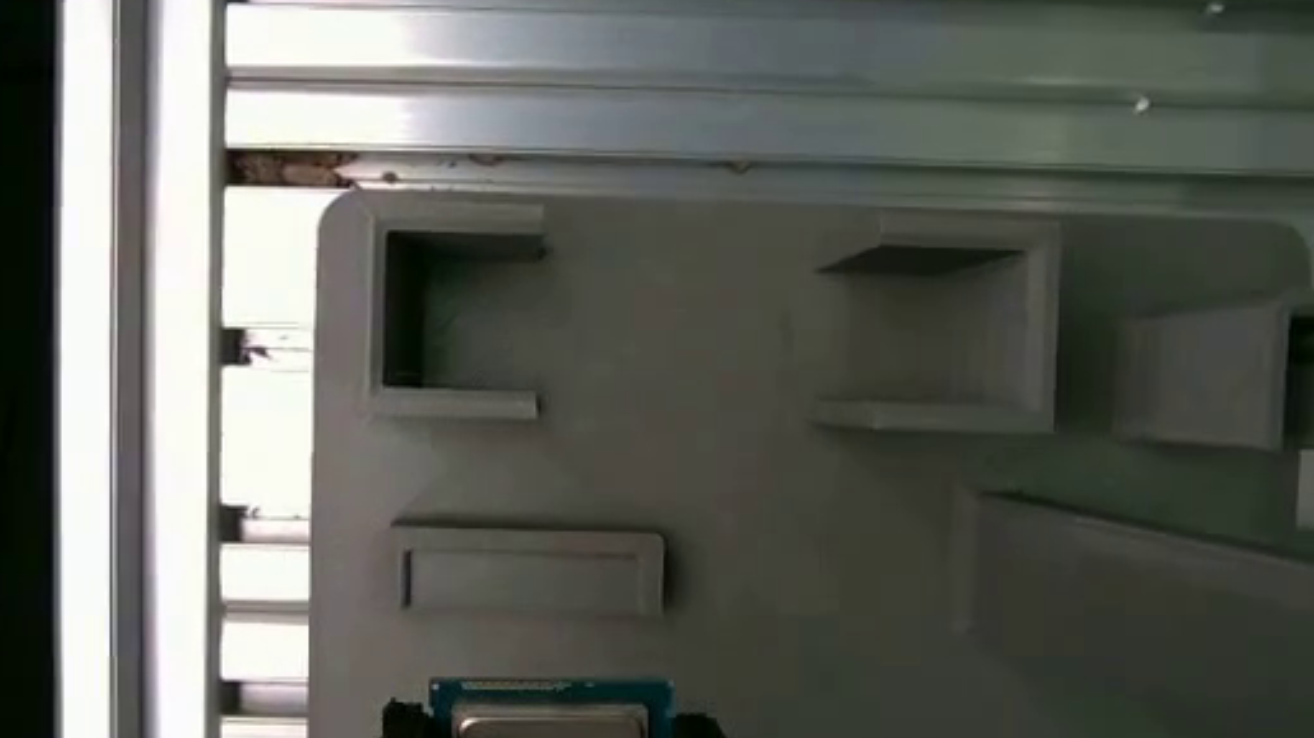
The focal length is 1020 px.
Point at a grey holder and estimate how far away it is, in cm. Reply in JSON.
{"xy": [947, 328], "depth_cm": 21.3}
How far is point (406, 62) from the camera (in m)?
0.224
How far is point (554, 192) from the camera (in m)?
0.227
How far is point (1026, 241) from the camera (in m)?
0.180
